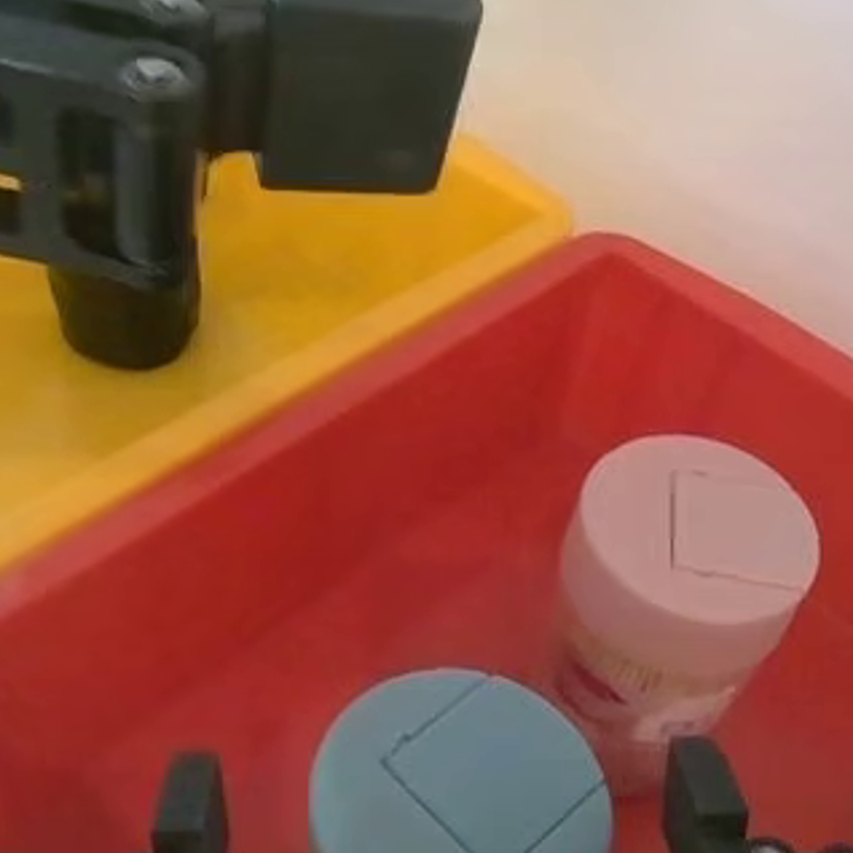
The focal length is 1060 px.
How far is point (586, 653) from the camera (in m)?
0.222
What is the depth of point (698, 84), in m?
0.302
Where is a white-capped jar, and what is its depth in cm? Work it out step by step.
Position in the image: (690, 551)
Edge pixels: (570, 531), (750, 675)
Size in pixels = √((750 − 570)² + (675 − 531)²) = 231 px
Actual size ≈ 4.7 cm
Depth = focal length × actual size ÷ size in pixels = 1060 × 4.7 ÷ 231 = 21.6 cm
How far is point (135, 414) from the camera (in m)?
0.331
